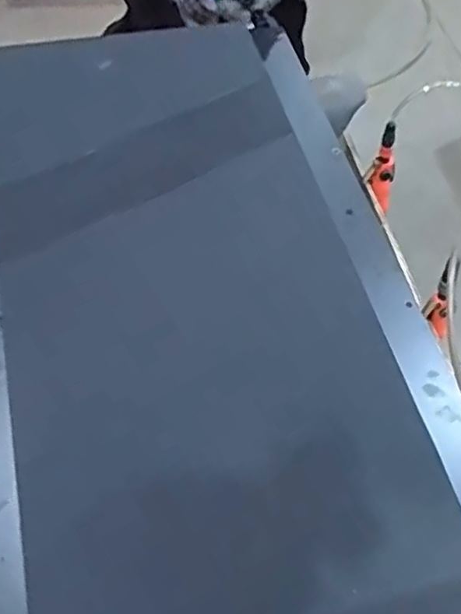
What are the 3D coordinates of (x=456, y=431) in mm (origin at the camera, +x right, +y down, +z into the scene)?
(227, 124, 571)

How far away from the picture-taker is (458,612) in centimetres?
46.1

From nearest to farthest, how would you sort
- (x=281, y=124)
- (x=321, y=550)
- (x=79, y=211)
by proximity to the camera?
(x=321, y=550), (x=79, y=211), (x=281, y=124)

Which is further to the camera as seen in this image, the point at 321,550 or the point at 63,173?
the point at 63,173

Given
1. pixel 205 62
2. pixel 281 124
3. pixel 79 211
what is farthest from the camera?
pixel 205 62

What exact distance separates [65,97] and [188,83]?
6.59 inches

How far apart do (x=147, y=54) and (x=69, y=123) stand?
0.464 feet

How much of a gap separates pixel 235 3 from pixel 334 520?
85.8 centimetres

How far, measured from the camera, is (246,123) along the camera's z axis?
0.844 metres

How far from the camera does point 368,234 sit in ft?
2.435

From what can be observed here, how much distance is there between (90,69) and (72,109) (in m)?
0.057

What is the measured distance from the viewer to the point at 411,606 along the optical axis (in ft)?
1.536

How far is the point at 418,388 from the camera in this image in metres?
0.594

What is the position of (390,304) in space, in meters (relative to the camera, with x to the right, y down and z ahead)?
(0.177, 0.000, 0.658)

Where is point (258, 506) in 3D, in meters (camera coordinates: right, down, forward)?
(0.026, 0.189, 0.543)

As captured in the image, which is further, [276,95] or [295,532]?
[276,95]

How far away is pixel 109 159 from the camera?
784 millimetres

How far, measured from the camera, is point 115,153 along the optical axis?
789 mm

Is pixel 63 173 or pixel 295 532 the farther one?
pixel 63 173

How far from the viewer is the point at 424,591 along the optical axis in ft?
1.556

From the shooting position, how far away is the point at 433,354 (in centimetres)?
62.7

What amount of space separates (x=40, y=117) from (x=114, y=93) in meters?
0.106

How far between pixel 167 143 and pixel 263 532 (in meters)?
0.490
